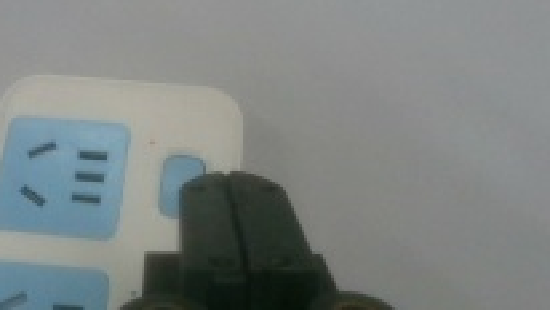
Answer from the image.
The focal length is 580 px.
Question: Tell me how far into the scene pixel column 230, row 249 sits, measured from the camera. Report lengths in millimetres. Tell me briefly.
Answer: Measured from the camera, pixel column 230, row 249 is 87 mm away.

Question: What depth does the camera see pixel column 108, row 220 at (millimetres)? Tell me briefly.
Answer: Pixel column 108, row 220 appears at a camera distance of 144 mm.

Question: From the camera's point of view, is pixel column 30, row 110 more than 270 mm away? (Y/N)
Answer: N

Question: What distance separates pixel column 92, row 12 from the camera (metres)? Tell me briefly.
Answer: From the lens, pixel column 92, row 12 is about 0.209 m away.

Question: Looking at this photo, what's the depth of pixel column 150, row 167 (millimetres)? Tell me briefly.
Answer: In this image, the depth of pixel column 150, row 167 is roughly 151 mm.

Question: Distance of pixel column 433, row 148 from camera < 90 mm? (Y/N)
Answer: N

